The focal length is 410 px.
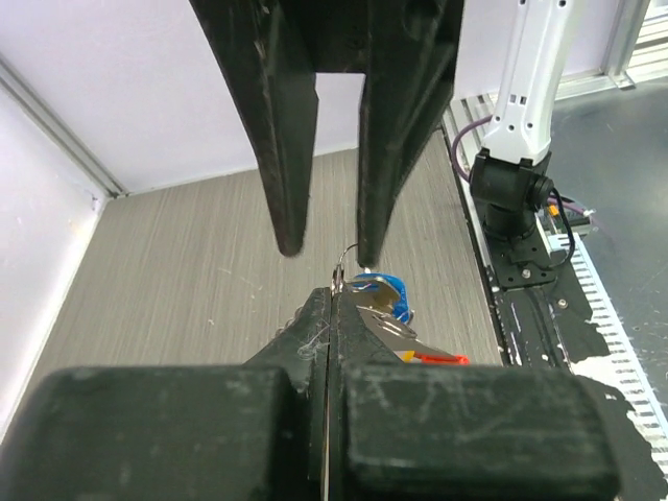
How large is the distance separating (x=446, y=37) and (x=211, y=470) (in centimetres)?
13.7

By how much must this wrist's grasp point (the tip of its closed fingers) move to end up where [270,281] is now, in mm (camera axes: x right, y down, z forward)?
(-95, 27, 479)

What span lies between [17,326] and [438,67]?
2.556 feet

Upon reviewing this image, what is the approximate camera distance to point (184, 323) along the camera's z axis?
2.048ft

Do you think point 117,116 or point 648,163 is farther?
point 117,116

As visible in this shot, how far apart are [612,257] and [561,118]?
28.0cm

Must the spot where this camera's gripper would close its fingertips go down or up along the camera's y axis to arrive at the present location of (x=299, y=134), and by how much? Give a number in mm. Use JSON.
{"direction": "up", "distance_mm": 57}

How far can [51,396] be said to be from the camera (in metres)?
0.033

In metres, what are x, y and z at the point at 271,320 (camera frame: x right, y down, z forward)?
(-0.089, 0.098, 0.586)

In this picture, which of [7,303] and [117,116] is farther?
[117,116]

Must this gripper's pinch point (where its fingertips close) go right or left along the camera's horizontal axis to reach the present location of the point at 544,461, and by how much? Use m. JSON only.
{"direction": "right", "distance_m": 0.018}

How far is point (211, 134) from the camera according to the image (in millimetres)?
804

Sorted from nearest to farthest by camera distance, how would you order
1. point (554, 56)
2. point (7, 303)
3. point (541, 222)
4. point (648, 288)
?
point (554, 56), point (648, 288), point (541, 222), point (7, 303)

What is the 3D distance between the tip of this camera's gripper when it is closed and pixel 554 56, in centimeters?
37.6

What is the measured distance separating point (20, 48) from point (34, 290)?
1.321ft

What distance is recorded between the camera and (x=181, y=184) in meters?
0.834

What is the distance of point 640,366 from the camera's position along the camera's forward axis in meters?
0.431

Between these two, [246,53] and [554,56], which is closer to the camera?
[246,53]

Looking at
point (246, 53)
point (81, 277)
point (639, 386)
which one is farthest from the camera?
point (81, 277)

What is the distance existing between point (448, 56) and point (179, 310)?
60.0 cm

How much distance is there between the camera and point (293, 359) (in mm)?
84

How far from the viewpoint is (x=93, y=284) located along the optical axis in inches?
28.68

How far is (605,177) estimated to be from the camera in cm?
58.0

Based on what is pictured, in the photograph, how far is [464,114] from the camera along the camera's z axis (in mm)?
736

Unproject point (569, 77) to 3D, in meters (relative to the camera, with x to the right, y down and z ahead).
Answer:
(0.410, -0.305, 0.705)

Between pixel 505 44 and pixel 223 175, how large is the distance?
56.1 centimetres

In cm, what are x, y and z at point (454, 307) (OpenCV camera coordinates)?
(15.5, 7.1, 52.6)
